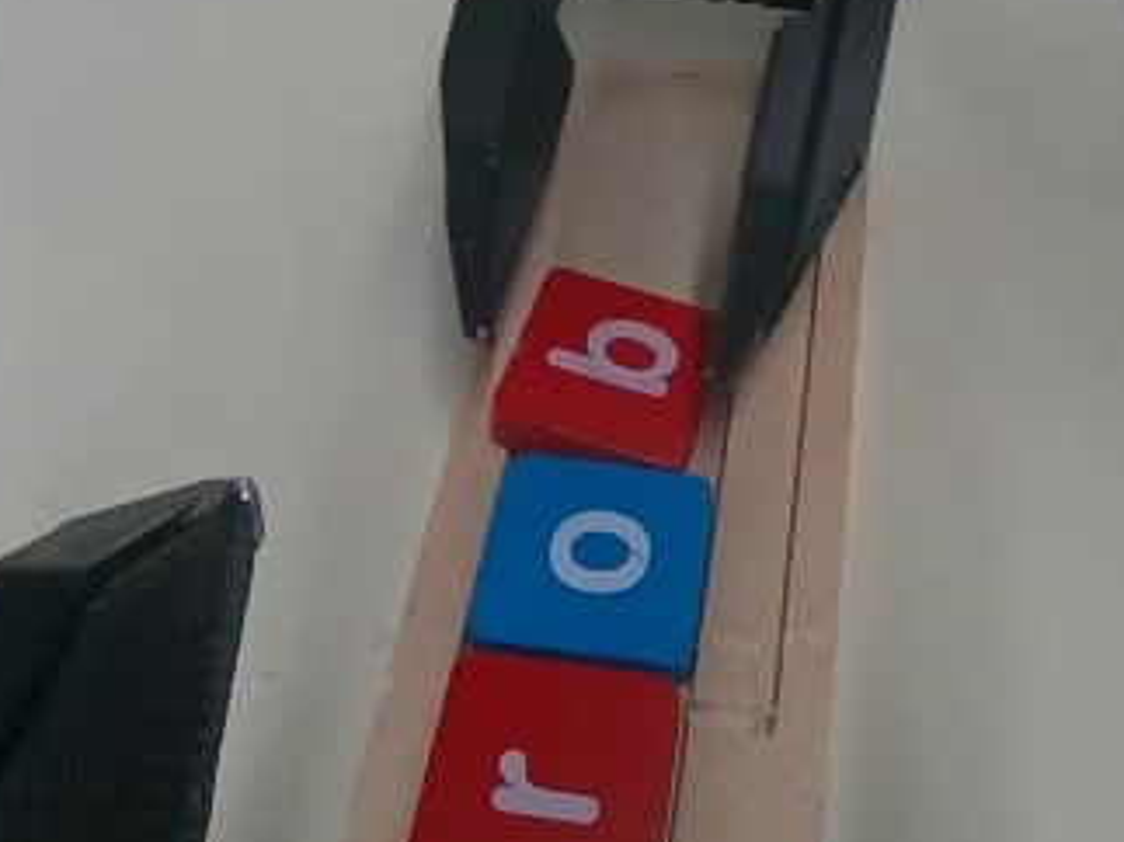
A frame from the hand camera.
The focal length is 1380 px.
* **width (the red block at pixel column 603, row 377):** 3.2 cm
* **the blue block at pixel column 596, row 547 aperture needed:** 3.2 cm
